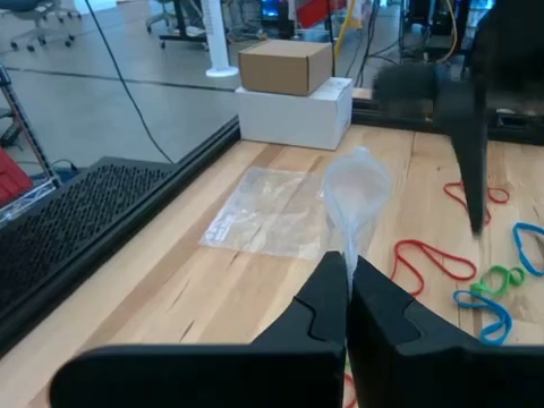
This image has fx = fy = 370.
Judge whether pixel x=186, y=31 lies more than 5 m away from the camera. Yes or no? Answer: no
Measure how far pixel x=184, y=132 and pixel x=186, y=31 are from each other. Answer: 2.02 m
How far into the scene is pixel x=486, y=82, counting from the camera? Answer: 0.19 m
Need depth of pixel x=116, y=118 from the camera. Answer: 2.88 m
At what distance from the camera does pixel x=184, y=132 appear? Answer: 2.55 m
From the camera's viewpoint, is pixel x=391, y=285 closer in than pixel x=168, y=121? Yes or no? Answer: yes
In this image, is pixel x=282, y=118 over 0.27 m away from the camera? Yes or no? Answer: yes
